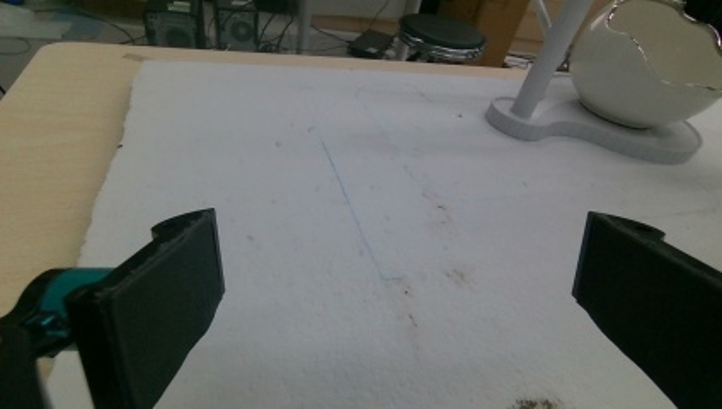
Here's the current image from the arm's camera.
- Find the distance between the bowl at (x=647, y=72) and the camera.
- About 317 millimeters.
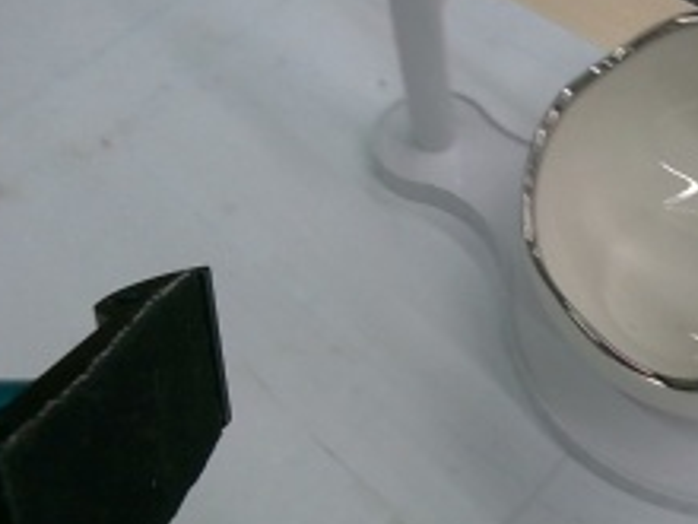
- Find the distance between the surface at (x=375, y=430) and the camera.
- About 274 millimeters.
